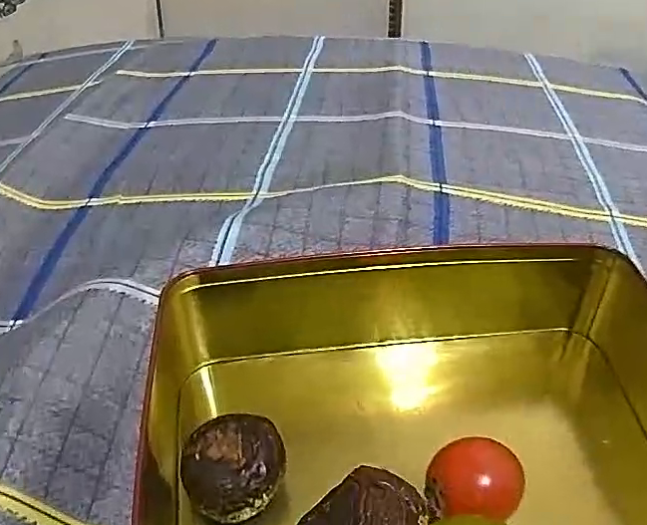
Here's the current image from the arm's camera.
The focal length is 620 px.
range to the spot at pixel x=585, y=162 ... 38.8 centimetres.
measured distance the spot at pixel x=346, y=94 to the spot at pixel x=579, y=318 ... 28.9 centimetres.
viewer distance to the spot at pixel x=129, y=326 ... 23.8 centimetres.
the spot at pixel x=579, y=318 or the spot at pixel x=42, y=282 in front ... The spot at pixel x=579, y=318.
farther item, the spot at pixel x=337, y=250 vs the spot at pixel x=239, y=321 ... The spot at pixel x=337, y=250.
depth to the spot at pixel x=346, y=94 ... 47.0 centimetres.
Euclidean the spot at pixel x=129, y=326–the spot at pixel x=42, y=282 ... 8.7 centimetres.
